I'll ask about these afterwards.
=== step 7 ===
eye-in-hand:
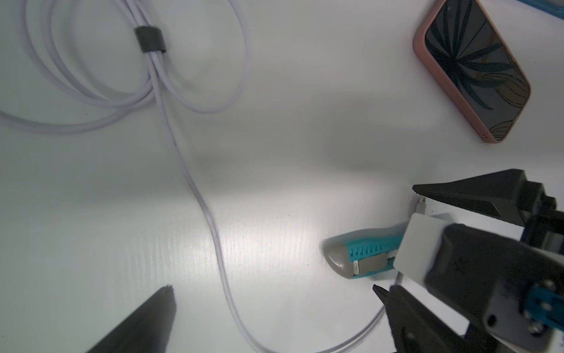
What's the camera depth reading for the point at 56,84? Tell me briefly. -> The camera is 13.3 centimeters from the point at 56,84.
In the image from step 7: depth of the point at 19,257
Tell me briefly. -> It's about 14.4 centimeters away.
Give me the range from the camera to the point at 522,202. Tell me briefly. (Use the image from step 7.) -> The depth is 14.5 centimeters.
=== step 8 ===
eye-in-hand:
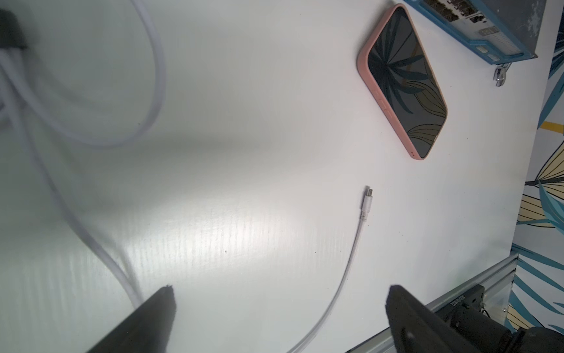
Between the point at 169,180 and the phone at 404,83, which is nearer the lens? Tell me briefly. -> Going with the point at 169,180.
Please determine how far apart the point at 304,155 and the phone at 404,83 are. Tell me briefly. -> Approximately 13.1 centimeters.
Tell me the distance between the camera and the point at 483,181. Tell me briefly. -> Close to 38.0 centimeters.
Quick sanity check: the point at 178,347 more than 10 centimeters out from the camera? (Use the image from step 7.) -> yes
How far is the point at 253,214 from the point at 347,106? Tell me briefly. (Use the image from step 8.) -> I get 12.6 centimeters.
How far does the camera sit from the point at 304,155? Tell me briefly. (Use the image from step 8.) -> I'd say 18.7 centimeters.
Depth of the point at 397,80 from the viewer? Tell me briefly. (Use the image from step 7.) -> 20.3 centimeters from the camera.
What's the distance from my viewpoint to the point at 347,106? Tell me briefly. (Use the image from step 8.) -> Somewhere near 20.2 centimeters.
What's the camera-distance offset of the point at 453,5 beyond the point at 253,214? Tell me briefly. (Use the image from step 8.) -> The point at 453,5 is 4.2 centimeters farther back.
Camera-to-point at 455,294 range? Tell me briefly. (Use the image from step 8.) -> 39.3 centimeters.
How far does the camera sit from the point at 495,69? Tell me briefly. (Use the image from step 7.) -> Depth: 22.1 centimeters.
